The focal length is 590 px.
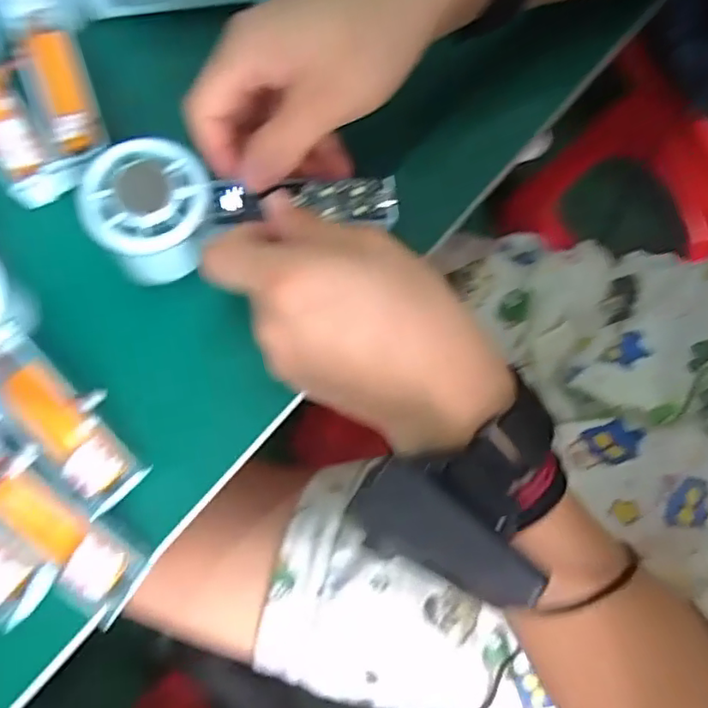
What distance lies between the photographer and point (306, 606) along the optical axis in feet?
1.390

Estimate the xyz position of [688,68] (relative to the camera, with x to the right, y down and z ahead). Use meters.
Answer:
(0.338, -0.292, 0.625)

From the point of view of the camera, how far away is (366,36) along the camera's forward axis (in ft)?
0.818

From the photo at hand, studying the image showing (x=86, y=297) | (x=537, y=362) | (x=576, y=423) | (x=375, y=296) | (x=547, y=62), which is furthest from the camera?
(x=537, y=362)

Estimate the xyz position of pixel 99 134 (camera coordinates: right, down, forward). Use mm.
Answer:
(-141, -122, 309)

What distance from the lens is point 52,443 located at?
0.899 ft

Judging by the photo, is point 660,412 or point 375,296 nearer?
point 375,296

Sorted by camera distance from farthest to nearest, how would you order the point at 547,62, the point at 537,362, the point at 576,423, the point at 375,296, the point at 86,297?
the point at 537,362 → the point at 576,423 → the point at 547,62 → the point at 86,297 → the point at 375,296

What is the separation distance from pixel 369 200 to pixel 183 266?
0.345 feet

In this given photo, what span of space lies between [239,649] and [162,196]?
1.122ft

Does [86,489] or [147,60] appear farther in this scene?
[147,60]

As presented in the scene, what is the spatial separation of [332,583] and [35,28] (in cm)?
39.8

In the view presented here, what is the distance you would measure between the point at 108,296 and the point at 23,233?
0.061 m

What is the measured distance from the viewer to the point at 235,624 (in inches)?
17.48

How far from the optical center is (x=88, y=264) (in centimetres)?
32.2

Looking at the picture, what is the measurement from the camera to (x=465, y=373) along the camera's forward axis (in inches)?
9.83

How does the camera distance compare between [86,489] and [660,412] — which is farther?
[660,412]

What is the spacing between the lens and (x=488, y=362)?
25.2cm

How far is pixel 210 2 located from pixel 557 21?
0.202 m

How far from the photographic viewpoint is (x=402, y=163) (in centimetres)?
34.8

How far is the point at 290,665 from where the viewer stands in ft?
1.448

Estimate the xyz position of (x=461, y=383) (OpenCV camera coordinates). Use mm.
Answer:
(43, 11, 249)

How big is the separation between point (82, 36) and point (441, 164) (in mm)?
237
